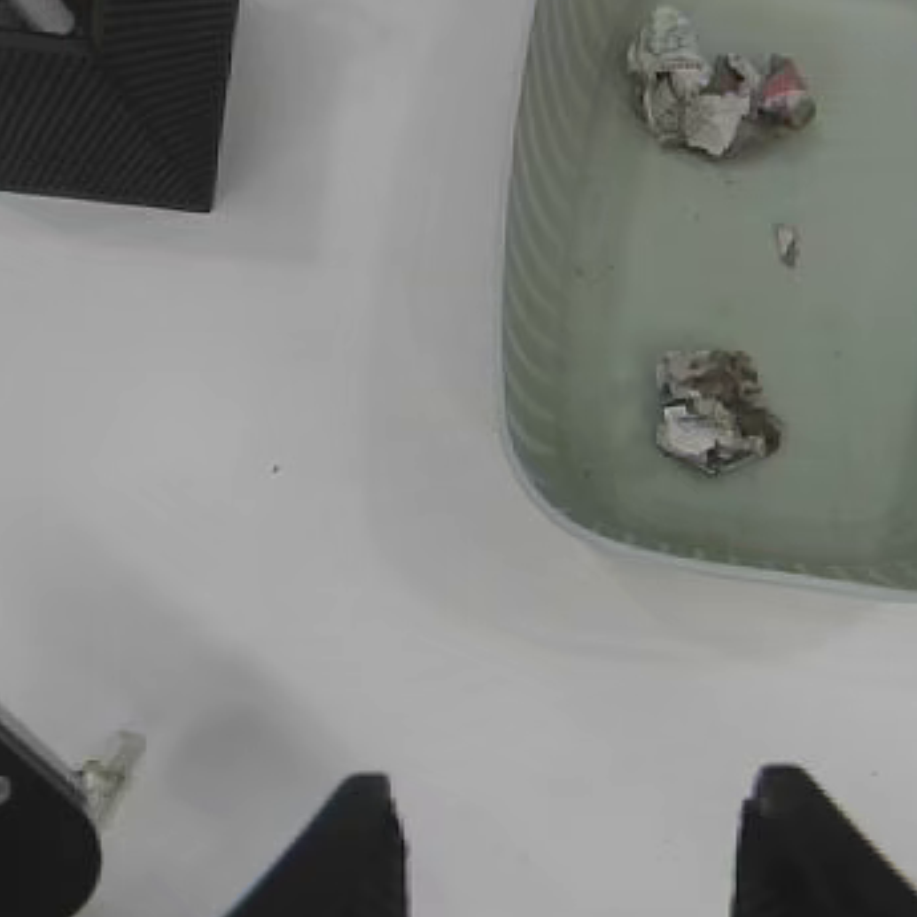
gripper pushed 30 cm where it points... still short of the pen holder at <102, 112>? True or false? false
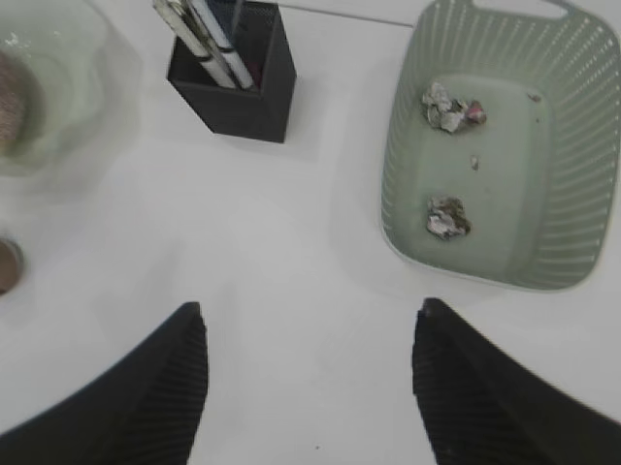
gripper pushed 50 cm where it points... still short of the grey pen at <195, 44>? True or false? false
